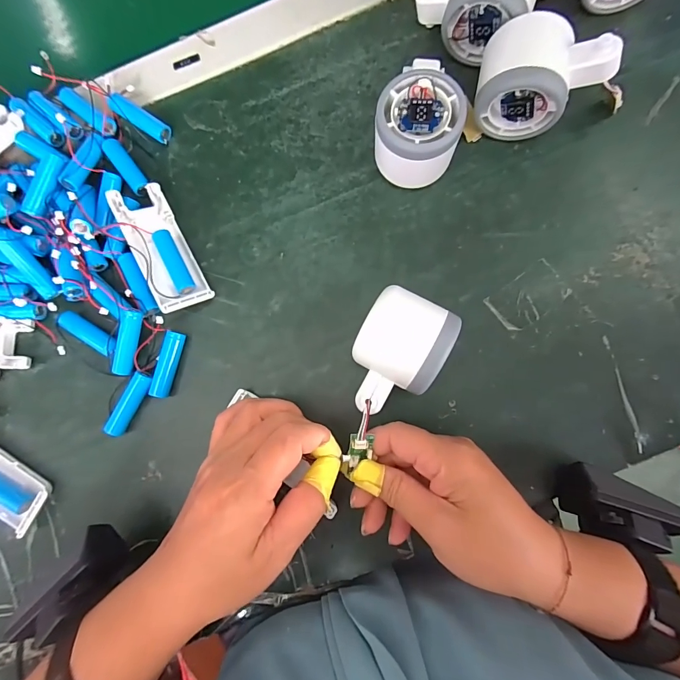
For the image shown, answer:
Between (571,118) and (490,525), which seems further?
(571,118)

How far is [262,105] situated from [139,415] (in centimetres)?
26.8

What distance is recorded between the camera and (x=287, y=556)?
20.3 cm

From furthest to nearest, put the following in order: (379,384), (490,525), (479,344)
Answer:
(479,344)
(379,384)
(490,525)

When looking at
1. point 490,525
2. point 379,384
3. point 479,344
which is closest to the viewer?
point 490,525

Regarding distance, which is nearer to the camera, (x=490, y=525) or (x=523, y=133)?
(x=490, y=525)

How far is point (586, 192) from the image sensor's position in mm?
286

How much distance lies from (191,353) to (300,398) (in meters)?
0.09

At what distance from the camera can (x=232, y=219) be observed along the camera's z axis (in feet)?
0.99

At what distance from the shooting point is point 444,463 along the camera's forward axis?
212 mm

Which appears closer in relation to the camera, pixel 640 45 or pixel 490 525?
pixel 490 525

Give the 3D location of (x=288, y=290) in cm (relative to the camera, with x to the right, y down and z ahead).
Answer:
(-4.1, -3.9, 29.5)

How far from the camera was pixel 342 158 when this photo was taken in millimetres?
301

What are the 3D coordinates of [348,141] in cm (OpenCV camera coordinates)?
(0.7, -16.1, 30.3)

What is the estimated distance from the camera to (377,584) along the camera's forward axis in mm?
259

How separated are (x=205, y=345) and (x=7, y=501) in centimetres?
18.6

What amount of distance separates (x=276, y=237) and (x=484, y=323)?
175 millimetres

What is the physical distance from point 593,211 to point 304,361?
247mm

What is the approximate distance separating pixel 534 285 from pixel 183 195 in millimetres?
285

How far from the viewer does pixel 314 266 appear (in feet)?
0.97

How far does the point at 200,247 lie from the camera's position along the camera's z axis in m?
0.30

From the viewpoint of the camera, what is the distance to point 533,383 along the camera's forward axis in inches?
10.73

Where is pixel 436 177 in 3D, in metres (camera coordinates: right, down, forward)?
(0.075, -0.125, 0.289)
